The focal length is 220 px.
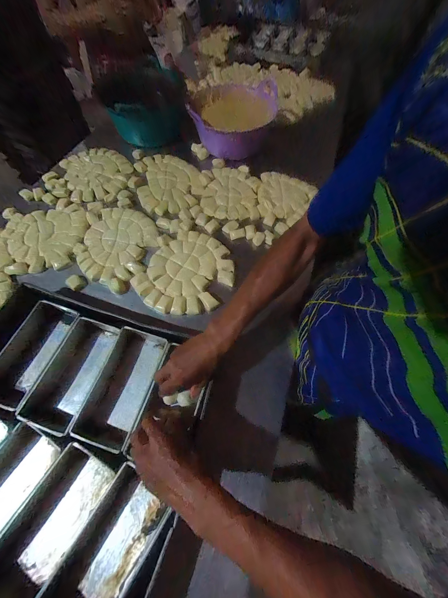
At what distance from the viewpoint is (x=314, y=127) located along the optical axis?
0.98m

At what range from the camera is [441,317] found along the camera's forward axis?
0.18m

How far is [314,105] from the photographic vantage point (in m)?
0.97

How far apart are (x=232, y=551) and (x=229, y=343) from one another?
241 mm

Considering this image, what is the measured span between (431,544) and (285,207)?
0.87 metres

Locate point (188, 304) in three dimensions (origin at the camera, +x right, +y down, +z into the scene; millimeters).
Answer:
(-84, 13, 522)

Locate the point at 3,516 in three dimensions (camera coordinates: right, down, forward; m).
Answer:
(-0.352, 0.347, 0.353)

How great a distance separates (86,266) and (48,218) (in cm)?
20.9

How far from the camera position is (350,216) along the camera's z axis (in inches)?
13.70

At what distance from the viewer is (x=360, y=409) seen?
329mm

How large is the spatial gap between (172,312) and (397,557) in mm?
832

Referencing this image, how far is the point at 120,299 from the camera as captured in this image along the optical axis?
1.738 feet

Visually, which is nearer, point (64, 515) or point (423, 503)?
point (64, 515)

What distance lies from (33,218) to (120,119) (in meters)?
0.39

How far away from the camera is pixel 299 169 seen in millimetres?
1022

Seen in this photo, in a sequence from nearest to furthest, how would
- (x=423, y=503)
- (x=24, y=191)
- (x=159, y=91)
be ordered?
1. (x=423, y=503)
2. (x=24, y=191)
3. (x=159, y=91)

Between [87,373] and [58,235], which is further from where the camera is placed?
[58,235]

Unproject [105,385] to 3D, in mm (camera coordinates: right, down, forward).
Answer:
(-243, 179, 456)

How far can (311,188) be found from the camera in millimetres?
699

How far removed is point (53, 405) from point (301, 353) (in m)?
0.50

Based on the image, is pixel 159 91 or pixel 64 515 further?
pixel 159 91

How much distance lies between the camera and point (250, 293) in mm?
384

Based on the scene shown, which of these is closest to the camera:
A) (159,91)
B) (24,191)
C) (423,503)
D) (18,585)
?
(18,585)
